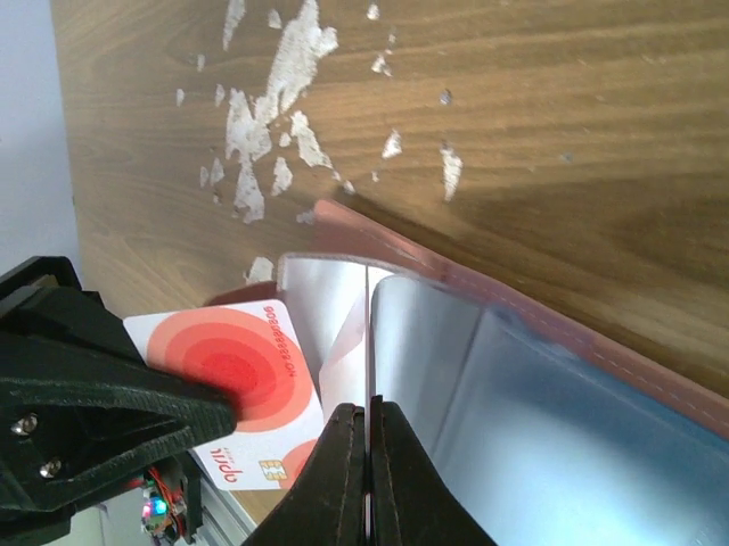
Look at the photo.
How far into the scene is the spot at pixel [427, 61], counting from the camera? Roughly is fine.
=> Around 0.13 metres.
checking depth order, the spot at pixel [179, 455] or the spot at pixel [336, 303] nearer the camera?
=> The spot at pixel [336, 303].
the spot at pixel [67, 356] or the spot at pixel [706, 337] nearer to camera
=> The spot at pixel [706, 337].
